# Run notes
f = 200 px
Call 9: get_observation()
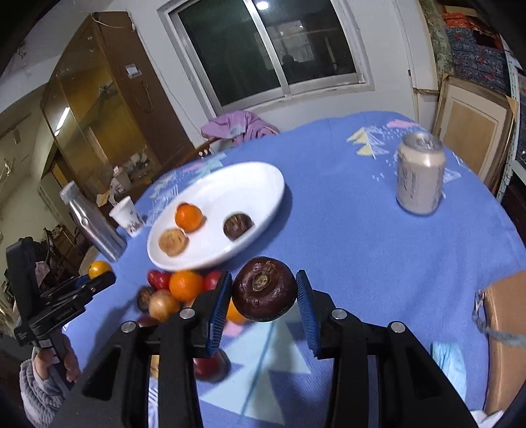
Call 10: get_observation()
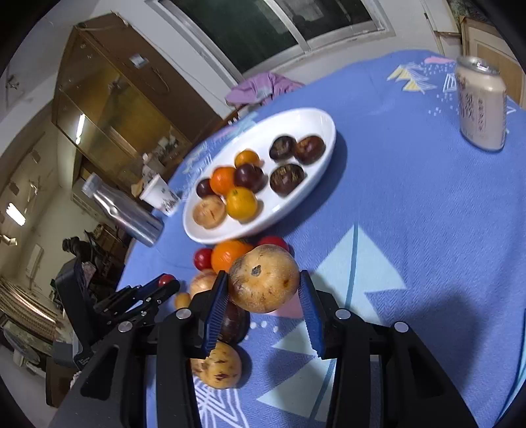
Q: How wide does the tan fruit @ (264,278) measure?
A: 45 millimeters wide.
